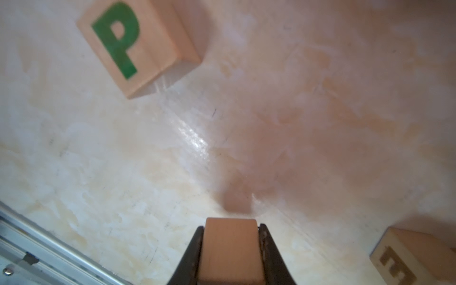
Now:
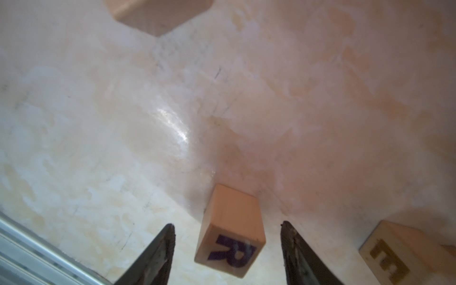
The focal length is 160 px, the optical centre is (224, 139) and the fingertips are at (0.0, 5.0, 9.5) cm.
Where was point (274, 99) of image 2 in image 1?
[265, 128]
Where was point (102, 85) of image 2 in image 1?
[122, 132]
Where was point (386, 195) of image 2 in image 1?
[389, 203]
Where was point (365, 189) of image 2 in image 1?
[366, 199]
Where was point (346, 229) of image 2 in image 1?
[354, 237]
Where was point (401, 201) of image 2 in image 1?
[405, 207]
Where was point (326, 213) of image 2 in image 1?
[330, 224]
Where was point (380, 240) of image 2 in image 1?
[388, 247]
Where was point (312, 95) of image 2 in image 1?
[300, 121]
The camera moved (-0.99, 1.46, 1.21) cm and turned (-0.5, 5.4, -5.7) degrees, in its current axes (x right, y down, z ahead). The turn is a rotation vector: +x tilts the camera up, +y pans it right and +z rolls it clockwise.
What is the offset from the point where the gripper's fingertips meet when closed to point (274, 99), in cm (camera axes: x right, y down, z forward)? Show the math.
Same point in image 1: (265, 128)
Lens distortion: small
Corrected for the turn = (265, 128) rotated by (0.5, -5.4, 5.7) degrees = (250, 130)
Shift in y = 130 - 99 = 31 px
Pixels from centre = 130 - 139 = -9 px
Depth = (focal length · move down - pixels from centre · move ahead) / shift = (160 · 1.46 - (-9) · 1.21) / 31 = (233.6 - (-10.89)) / 31 = 244.49 / 31 = 7.9 cm
Right of the camera = (x - centre x) · depth / focal length = (274 - 224) · 7.9 / 160 = 2.5 cm
Down from the camera = (y - centre y) · depth / focal length = (99 - 139) · 7.9 / 160 = -2.0 cm
From the fingertips = (right, down, depth) - fingertips = (2.5, -2.0, 7.9) - (0.0, 5.0, 9.5) = (2.5, -7.0, -1.6) cm
Between the fingers? no
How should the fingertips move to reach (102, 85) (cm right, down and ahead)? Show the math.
Same point in image 1: (122, 132)
Lens distortion: small
Corrected for the turn = (122, 132) rotated by (0.5, -5.4, 5.7) degrees = (101, 118)
Shift in y = 118 - 85 = 33 px
Pixels from centre = 118 - 139 = -21 px
Depth = (focal length · move down - pixels from centre · move ahead) / shift = (160 · 1.46 - (-21) · 1.21) / 33 = (233.6 - (-25.41)) / 33 = 259.01 / 33 = 7.8 cm
Right of the camera = (x - centre x) · depth / focal length = (102 - 224) · 7.8 / 160 = -5.9 cm
Down from the camera = (y - centre y) · depth / focal length = (85 - 139) · 7.8 / 160 = -2.6 cm
From the fingertips = (right, down, depth) - fingertips = (-5.9, -2.6, 7.8) - (0.0, 5.0, 9.5) = (-5.9, -7.6, -1.7) cm
Between the fingers? no
